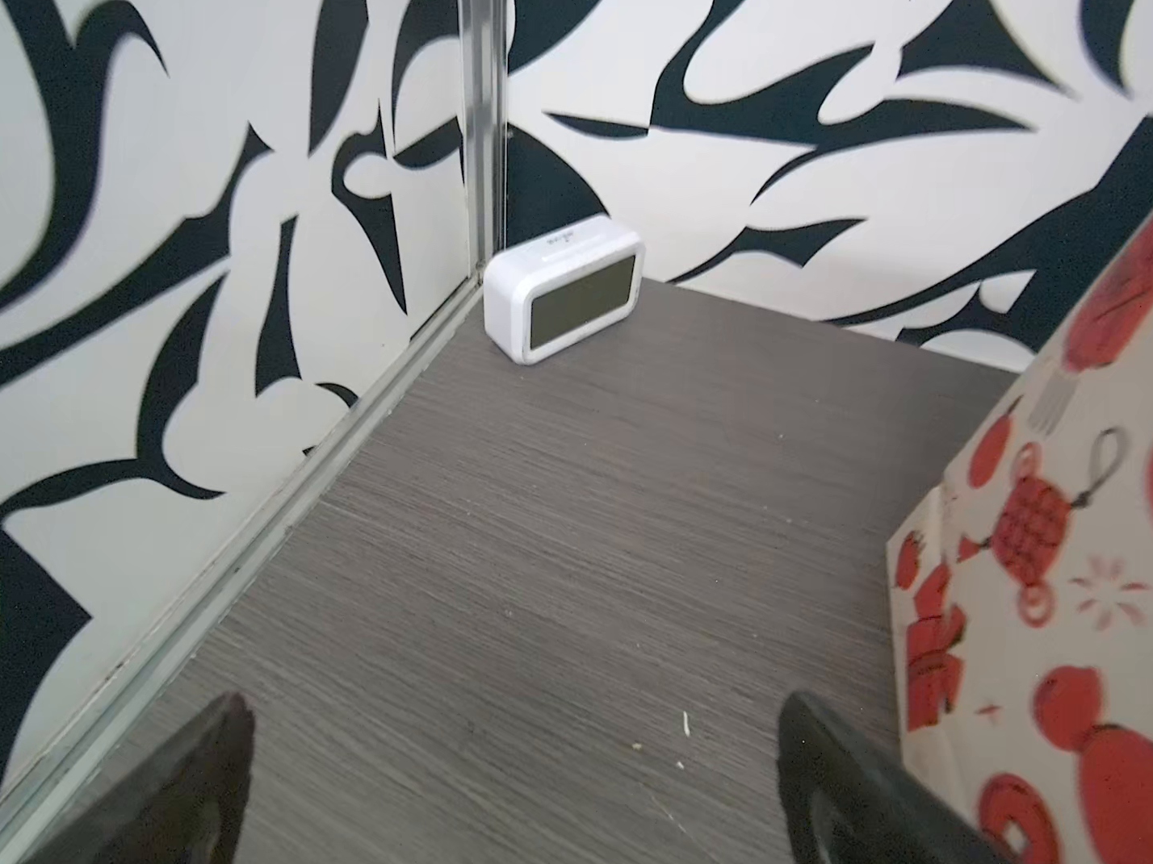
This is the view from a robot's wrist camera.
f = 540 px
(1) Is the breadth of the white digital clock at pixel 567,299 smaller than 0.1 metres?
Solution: Yes.
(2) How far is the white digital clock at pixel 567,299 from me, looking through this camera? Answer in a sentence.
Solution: In this image, the depth of the white digital clock at pixel 567,299 is roughly 0.420 metres.
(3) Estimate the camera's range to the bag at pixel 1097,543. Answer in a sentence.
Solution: The camera sees the bag at pixel 1097,543 at a depth of 0.170 metres.
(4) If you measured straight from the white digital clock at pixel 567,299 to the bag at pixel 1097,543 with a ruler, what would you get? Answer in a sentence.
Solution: The white digital clock at pixel 567,299 and the bag at pixel 1097,543 sit about 0.312 metres from each other.
